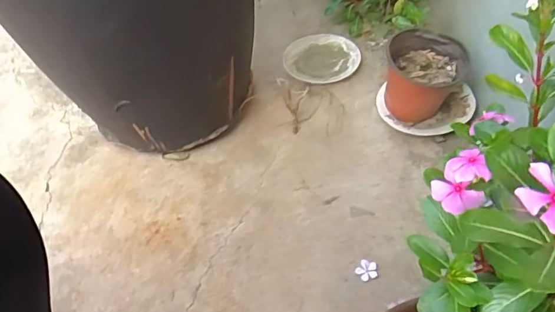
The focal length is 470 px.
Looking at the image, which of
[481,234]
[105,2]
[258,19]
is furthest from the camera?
[258,19]

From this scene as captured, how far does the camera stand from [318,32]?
102.2cm

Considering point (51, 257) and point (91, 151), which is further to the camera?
point (91, 151)

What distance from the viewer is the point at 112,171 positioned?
2.780ft

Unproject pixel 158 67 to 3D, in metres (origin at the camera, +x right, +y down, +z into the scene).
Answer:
(-0.177, -0.132, 0.700)

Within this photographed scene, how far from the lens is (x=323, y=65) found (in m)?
0.958

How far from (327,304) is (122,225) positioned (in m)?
0.361

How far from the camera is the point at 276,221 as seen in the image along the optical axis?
0.760m

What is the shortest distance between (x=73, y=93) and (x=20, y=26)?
140mm

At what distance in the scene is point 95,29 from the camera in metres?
0.620

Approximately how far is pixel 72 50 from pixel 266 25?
467 mm

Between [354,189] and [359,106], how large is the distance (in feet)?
0.612

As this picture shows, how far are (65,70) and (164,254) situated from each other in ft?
1.035

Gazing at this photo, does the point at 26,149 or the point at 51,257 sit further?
the point at 26,149

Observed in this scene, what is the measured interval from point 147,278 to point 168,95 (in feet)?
0.940

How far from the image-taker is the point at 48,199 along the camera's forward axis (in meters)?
0.825

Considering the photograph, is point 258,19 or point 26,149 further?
point 258,19

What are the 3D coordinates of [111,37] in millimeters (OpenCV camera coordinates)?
(-225, -160, 637)

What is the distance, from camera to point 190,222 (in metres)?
0.772

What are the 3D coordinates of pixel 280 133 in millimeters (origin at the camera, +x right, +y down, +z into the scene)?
(6, -42, 868)

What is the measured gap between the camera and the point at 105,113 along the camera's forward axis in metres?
0.765

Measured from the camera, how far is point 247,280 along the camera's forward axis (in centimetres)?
70.2

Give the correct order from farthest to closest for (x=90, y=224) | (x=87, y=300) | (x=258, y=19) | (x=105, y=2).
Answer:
(x=258, y=19), (x=90, y=224), (x=87, y=300), (x=105, y=2)
